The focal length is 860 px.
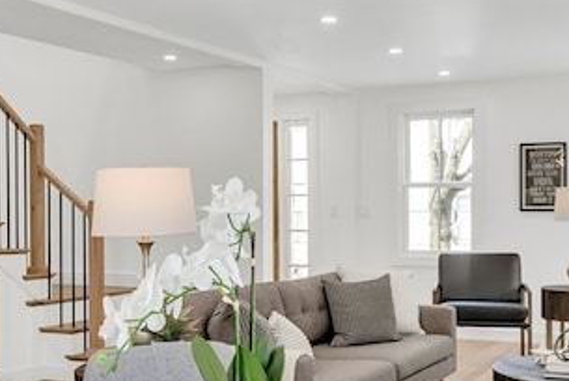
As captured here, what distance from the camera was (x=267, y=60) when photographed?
7.05 metres

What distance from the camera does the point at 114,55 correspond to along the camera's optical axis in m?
6.73

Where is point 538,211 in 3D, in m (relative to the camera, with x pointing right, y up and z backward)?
(2.36, -0.20, -7.89)

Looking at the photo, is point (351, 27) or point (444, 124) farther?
point (444, 124)

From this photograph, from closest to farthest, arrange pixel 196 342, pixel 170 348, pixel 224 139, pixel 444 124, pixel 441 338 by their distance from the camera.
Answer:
pixel 196 342 < pixel 170 348 < pixel 441 338 < pixel 224 139 < pixel 444 124

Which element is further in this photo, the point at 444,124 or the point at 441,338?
the point at 444,124

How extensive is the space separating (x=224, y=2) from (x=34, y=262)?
2.61 metres

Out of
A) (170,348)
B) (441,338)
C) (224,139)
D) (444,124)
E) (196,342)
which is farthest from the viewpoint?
(444,124)

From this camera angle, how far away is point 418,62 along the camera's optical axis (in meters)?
7.16

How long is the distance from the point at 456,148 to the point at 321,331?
3.95 meters

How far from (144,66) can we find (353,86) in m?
2.27

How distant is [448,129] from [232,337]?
513 centimetres

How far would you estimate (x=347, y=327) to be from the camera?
4.87 metres

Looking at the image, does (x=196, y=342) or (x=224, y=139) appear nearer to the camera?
(x=196, y=342)

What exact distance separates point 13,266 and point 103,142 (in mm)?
2167

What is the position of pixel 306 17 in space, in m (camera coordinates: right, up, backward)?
(0.15, 1.10, -5.51)

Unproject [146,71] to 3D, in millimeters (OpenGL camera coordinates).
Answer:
(-1228, 1055, -7729)

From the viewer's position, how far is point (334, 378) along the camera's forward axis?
397 centimetres

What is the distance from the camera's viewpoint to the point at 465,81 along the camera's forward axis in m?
8.22

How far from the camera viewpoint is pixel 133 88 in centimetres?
785

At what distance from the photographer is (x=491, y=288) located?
694 cm

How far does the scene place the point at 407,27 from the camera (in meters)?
5.79

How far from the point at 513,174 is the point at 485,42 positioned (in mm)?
2092
